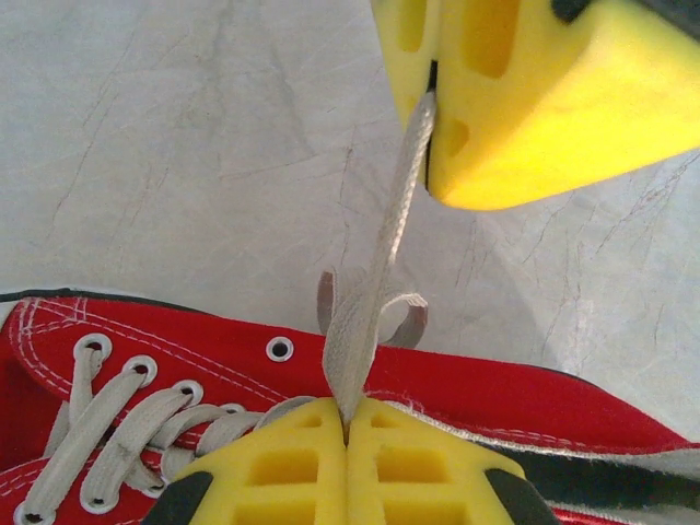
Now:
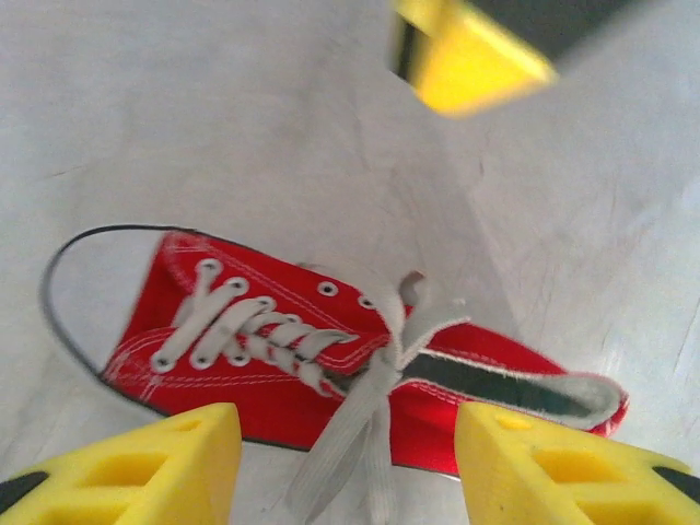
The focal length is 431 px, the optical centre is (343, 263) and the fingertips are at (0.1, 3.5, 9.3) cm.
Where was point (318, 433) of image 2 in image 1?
out of view
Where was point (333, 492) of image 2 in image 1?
out of view
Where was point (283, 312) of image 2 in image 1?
[216, 403]
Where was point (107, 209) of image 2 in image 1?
out of view
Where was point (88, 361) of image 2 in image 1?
out of view
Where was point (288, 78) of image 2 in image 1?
[182, 42]
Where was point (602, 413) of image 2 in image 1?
out of view
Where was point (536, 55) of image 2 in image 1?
out of view
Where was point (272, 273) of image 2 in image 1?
[195, 340]
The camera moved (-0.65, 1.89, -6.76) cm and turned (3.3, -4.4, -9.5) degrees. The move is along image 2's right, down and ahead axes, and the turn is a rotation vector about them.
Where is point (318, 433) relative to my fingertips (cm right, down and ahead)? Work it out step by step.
Match in image 1: out of view, so can't triangulate
Estimated depth ≈ 18.1 cm
Right of the camera = (x − centre x) × depth / focal length = (318 − 343) × 18.1 / 431 = -1.0 cm
Down from the camera = (y − centre y) × depth / focal length = (433 − 263) × 18.1 / 431 = 7.1 cm
From the fingertips = (right, down, depth) − fingertips = (-1.0, 7.1, 18.1) − (0.1, 3.5, 9.3) = (-1.1, 3.6, 8.8) cm
Between the fingers? no
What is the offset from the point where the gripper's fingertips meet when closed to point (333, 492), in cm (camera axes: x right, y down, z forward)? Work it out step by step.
Match in image 1: out of view, so can't triangulate
Estimated depth ≈ 16.5 cm
Right of the camera = (x − centre x) × depth / focal length = (333 − 343) × 16.5 / 431 = -0.4 cm
Down from the camera = (y − centre y) × depth / focal length = (492 − 263) × 16.5 / 431 = 8.8 cm
From the fingertips = (right, down, depth) − fingertips = (-0.4, 8.8, 16.5) − (0.1, 3.5, 9.3) = (-0.5, 5.3, 7.2) cm
Between the fingers? no
